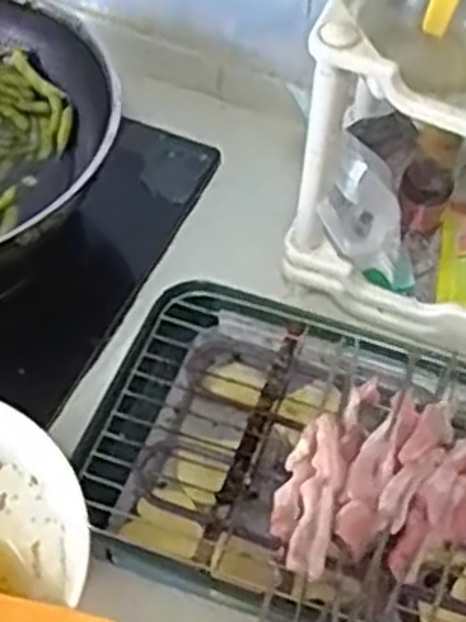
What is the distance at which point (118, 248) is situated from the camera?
2.606 feet

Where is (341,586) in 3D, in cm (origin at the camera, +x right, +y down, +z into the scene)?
(6.7, 17.1, 54.7)

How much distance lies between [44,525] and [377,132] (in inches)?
20.37

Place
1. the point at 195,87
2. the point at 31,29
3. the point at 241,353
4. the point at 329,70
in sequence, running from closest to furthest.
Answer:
the point at 329,70 < the point at 241,353 < the point at 31,29 < the point at 195,87

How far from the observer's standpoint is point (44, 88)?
781 millimetres

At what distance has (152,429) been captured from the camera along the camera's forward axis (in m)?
0.648

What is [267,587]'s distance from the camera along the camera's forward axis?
0.549 metres

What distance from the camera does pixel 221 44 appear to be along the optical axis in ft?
2.874

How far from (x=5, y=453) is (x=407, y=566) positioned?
26.3 cm

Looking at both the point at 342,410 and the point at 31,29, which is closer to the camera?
the point at 342,410

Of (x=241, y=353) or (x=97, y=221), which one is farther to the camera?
(x=97, y=221)

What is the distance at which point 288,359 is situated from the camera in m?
0.664

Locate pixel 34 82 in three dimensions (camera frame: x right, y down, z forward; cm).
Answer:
(-17.0, -19.6, 78.9)

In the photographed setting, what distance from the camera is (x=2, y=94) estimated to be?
2.580 feet

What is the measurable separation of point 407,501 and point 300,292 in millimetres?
259

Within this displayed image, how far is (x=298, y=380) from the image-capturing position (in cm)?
69.4

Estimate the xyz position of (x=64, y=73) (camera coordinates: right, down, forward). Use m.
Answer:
(-0.146, -0.206, 0.796)

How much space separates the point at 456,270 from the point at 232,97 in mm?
292

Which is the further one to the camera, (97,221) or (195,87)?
(195,87)

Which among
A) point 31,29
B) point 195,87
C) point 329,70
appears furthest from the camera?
point 195,87

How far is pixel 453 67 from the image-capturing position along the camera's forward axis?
0.613m

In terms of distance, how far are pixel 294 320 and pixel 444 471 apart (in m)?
0.167

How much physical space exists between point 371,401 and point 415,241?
208mm
